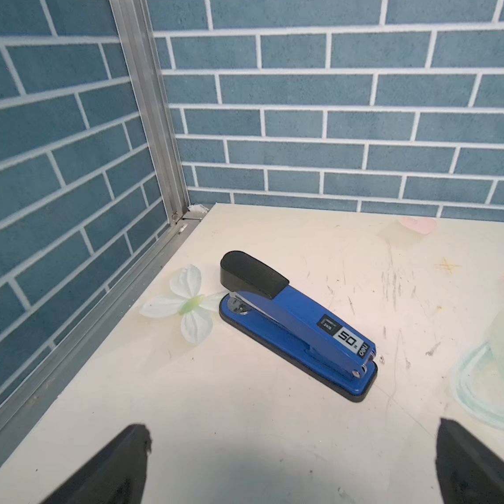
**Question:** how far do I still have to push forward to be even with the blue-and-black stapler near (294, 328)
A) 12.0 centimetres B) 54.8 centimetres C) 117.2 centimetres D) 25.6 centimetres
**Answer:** A) 12.0 centimetres

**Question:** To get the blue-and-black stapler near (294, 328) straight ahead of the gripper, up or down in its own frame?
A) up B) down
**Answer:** B) down

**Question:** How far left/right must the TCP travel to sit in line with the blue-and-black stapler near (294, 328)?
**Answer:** right: 0.3 centimetres

